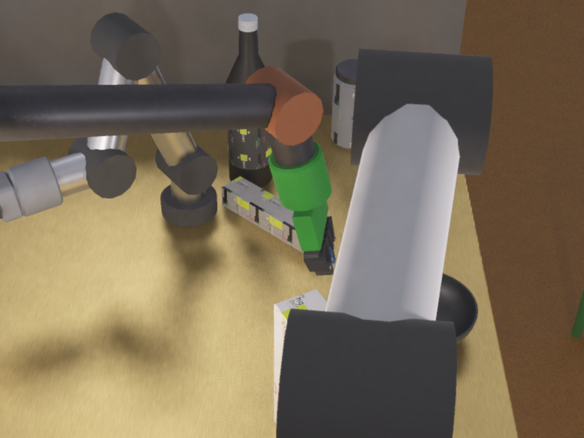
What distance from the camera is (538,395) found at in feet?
7.679

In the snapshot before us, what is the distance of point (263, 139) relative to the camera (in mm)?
1540

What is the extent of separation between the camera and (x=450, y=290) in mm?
1352

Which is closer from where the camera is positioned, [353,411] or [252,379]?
[353,411]

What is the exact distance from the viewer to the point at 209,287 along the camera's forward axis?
1.395 metres

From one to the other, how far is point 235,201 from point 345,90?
28.5 centimetres

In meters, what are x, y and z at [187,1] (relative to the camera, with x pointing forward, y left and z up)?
(1.738, 0.195, 0.408)

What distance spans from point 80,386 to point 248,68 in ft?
1.828

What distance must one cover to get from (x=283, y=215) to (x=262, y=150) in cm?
13.9

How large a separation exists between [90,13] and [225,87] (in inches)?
34.24

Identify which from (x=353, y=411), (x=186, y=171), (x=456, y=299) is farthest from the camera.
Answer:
(x=186, y=171)

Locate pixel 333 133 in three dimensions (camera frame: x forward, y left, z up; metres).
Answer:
(1.690, -0.076, 0.155)

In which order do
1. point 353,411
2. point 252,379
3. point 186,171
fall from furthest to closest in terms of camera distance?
point 186,171, point 252,379, point 353,411

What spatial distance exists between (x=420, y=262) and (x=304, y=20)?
1321 millimetres

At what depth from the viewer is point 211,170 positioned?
1470mm

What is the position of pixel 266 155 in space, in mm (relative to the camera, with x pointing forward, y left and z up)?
(1565, 44, 106)

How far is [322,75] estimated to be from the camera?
182.8cm

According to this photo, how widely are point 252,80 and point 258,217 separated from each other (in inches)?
18.54

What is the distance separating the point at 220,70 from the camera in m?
1.827

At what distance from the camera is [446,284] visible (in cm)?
135.5

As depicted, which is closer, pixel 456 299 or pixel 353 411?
pixel 353 411

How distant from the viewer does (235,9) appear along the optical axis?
1.746 m
